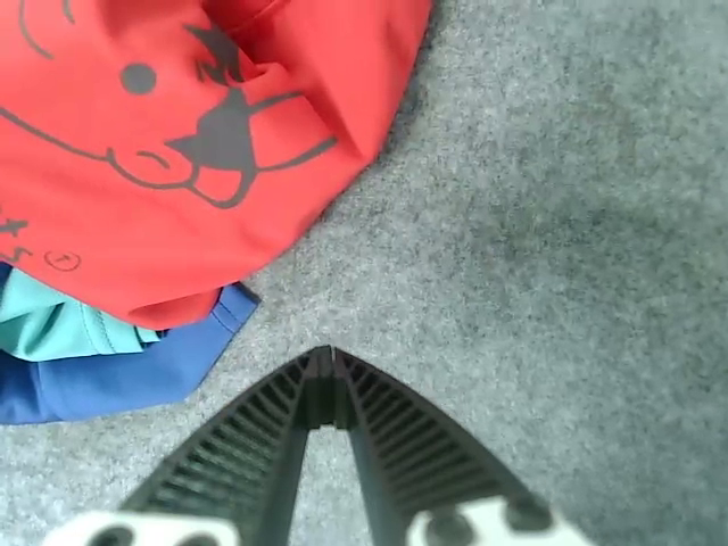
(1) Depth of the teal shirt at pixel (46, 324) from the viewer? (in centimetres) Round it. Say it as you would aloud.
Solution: twenty-two centimetres
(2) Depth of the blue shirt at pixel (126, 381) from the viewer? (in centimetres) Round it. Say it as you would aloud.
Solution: twenty-three centimetres
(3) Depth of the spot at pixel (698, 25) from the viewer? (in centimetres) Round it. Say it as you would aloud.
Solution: twenty centimetres
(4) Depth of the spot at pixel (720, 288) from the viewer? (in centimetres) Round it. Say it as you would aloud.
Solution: twenty centimetres
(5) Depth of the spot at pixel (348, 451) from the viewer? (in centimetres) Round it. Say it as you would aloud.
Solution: twenty-two centimetres
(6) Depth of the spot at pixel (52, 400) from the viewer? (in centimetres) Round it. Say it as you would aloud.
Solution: twenty-two centimetres
